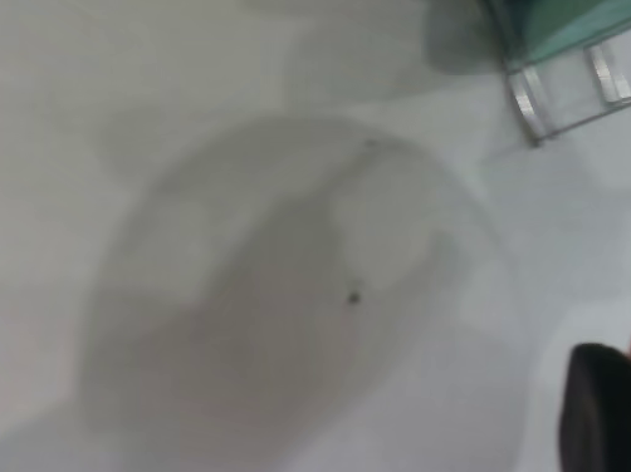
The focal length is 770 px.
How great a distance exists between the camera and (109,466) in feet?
0.722

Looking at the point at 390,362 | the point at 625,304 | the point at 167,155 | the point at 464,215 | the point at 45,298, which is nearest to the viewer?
the point at 45,298

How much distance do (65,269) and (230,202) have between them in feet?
0.201

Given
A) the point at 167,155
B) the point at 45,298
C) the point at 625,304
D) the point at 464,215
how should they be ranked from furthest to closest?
the point at 625,304 > the point at 464,215 > the point at 167,155 > the point at 45,298

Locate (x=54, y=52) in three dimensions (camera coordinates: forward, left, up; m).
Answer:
(0.233, 0.077, 0.055)

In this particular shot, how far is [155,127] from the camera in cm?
24.9

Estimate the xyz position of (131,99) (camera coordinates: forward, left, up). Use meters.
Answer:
(0.246, 0.058, 0.043)

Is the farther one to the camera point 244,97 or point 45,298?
point 244,97

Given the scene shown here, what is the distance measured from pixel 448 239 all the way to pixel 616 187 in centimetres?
15.3

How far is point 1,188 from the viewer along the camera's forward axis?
21.6 centimetres

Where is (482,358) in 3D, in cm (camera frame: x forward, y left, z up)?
(32.8, -7.1, -5.3)

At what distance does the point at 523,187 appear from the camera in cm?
37.3

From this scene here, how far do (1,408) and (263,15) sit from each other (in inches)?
6.45

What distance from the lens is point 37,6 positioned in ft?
0.764

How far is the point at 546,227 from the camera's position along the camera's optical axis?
1.241ft

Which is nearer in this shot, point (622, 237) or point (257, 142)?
point (257, 142)

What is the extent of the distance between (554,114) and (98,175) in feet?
0.864

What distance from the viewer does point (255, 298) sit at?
0.261 meters

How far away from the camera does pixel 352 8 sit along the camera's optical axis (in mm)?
321

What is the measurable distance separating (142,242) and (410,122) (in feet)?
0.460

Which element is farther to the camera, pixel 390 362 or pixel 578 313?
pixel 578 313

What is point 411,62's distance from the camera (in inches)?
13.32

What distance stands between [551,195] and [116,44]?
23.3 cm
